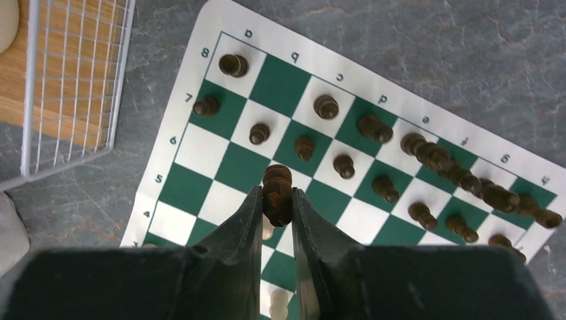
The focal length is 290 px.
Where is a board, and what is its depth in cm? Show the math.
Position in the image: (207, 165)
Endpoints: (163, 119), (539, 248)
Apparent size = √((539 − 163)² + (248 − 119)²) = 398 px
Actual size ≈ 33.7 cm
Depth = focal length × actual size / apparent size = 290 × 33.7 / 398 = 24.6 cm
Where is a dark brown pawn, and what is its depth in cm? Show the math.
Position in the image: (419, 211)
Endpoints: (411, 204), (434, 227)
Apparent size = √((434 − 411)² + (227 − 204)²) = 33 px
Actual size ≈ 2.7 cm
Depth = focal length × actual size / apparent size = 290 × 2.7 / 33 = 23.7 cm
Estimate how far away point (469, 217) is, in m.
0.242
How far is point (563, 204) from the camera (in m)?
0.235
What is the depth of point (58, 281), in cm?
3.2
